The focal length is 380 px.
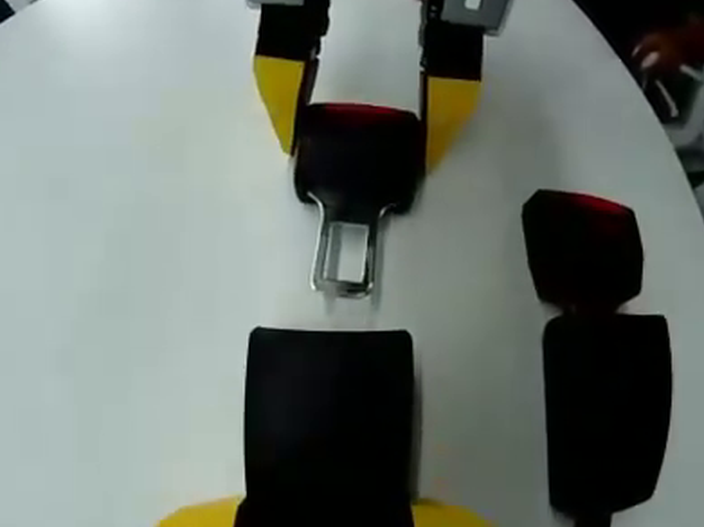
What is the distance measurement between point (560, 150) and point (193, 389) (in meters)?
0.212

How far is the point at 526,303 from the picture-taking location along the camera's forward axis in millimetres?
145

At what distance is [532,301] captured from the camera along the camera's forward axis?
14.5 centimetres

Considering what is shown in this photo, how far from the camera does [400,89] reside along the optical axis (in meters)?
0.193

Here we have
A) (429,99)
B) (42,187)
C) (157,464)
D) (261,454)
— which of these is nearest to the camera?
(261,454)

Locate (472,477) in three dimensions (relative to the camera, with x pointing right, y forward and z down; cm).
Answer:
(4.5, 11.7, 7.5)

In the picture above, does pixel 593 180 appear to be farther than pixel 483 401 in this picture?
Yes

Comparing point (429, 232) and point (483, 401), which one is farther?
point (429, 232)

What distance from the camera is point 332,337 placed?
0.107m

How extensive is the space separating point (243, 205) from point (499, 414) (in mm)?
134

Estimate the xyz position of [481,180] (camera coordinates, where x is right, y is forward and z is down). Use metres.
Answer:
(0.060, 0.168, -0.039)

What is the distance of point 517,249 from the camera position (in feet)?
0.507

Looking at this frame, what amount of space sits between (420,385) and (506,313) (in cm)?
4.6

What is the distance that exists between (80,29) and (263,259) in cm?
34.6

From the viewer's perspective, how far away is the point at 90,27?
251 mm

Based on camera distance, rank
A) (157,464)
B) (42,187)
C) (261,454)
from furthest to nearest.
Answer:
(42,187) > (157,464) > (261,454)

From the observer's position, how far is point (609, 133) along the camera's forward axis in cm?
19.2

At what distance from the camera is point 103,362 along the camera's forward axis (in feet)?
0.425

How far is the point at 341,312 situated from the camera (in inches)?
5.55

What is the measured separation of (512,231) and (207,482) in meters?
0.159

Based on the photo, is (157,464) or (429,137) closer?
(157,464)

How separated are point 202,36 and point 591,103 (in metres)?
0.264

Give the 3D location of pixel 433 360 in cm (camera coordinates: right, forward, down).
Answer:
(3.0, 13.4, 3.5)
